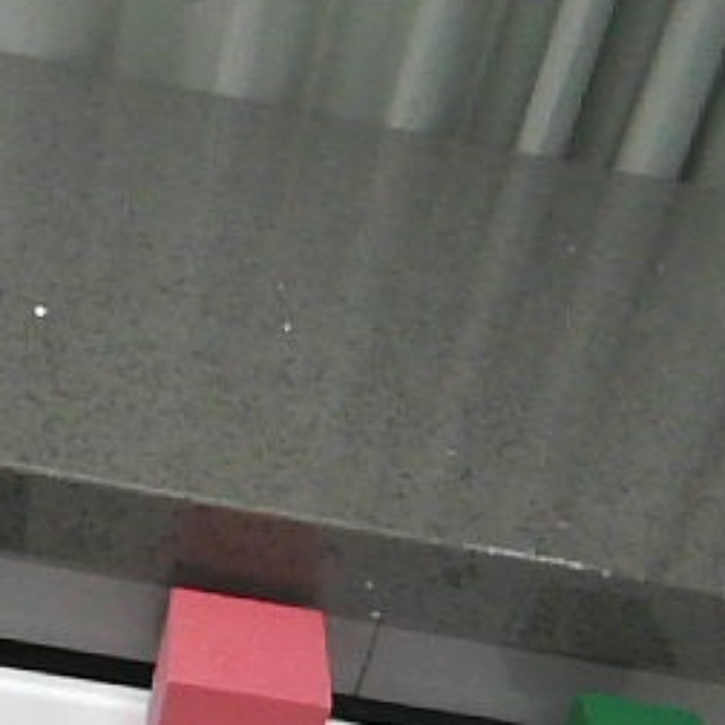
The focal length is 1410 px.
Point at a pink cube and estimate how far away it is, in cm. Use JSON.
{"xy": [240, 703], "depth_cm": 49.3}
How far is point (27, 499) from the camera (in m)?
0.536
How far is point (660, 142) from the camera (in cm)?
109.5
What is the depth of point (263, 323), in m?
0.691
